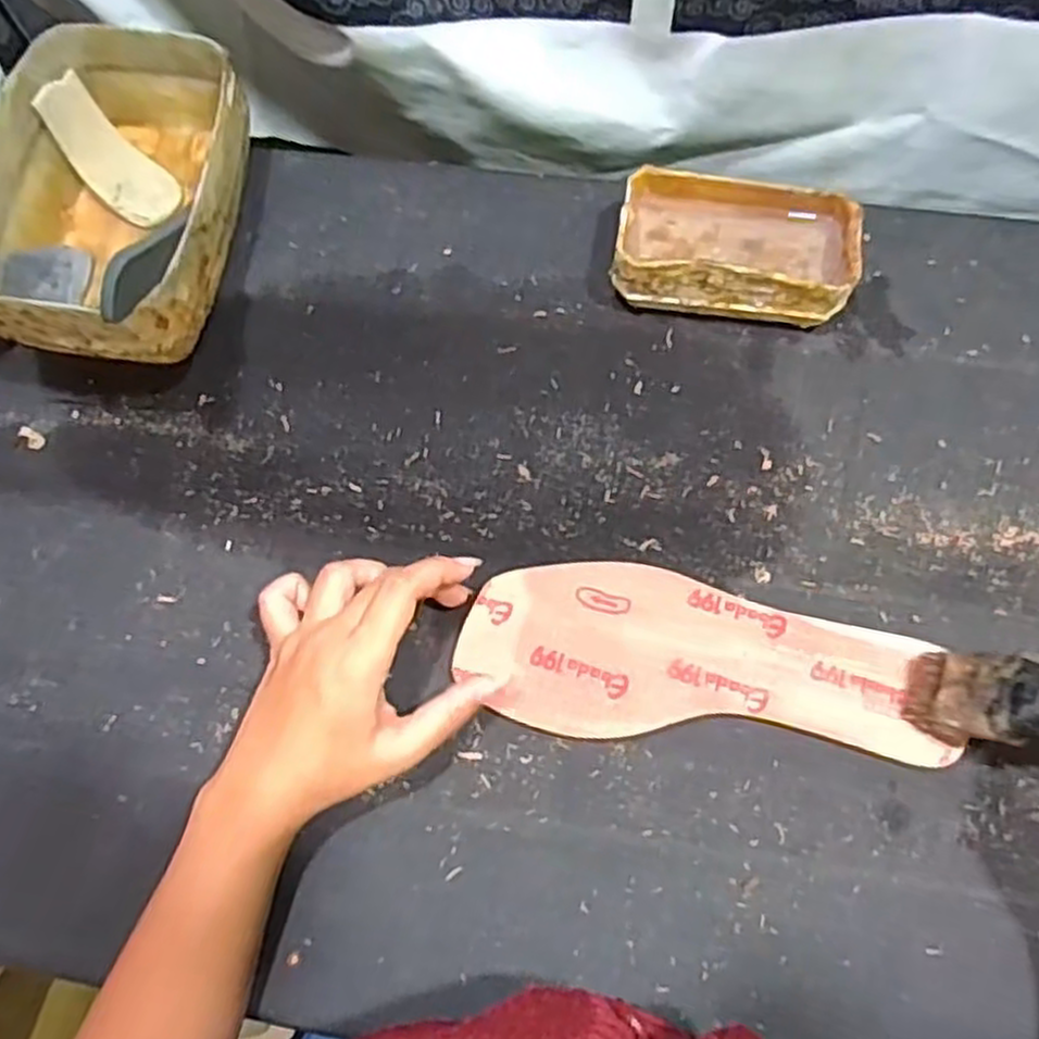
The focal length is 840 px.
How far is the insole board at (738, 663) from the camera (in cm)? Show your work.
Endpoints: (467, 614), (938, 651)
True span ≈ 22.8 cm
Apparent span = sqrt((938 - 467)^2 + (651 - 614)^2) = 472 px
Distance = focal length * true span / apparent span = 840 * 22.8 / 472 = 40.6 cm
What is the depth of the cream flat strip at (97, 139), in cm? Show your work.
Endpoints: (42, 86), (167, 220)
True span ≈ 10.6 cm
Apparent span = sqrt((167 - 42)^2 + (220 - 86)^2) = 183 px
Distance = focal length * true span / apparent span = 840 * 10.6 / 183 = 48.7 cm
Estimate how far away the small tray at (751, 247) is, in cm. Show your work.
Endpoints: (617, 232), (862, 269)
True span ≈ 13.6 cm
Apparent span = sqrt((862 - 617)^2 + (269 - 232)^2) = 248 px
Distance = focal length * true span / apparent span = 840 * 13.6 / 248 = 46.1 cm
